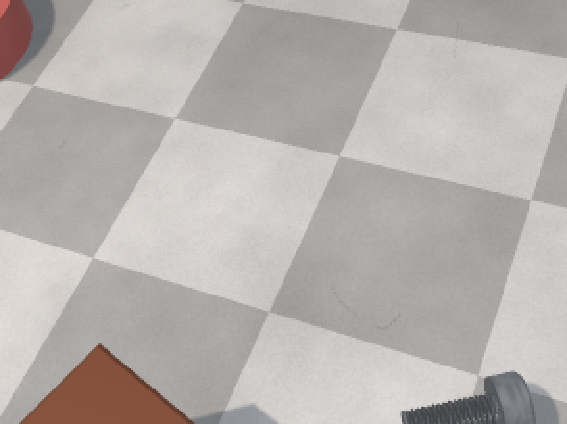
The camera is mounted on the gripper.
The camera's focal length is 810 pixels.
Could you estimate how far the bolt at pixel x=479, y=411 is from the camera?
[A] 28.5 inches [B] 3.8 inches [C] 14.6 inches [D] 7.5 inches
D
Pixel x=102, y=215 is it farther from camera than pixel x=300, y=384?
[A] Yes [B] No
A
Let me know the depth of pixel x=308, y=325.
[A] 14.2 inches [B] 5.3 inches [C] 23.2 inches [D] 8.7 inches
D
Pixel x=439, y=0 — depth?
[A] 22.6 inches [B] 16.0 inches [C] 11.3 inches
C
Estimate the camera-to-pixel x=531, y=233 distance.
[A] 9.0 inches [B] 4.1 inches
A
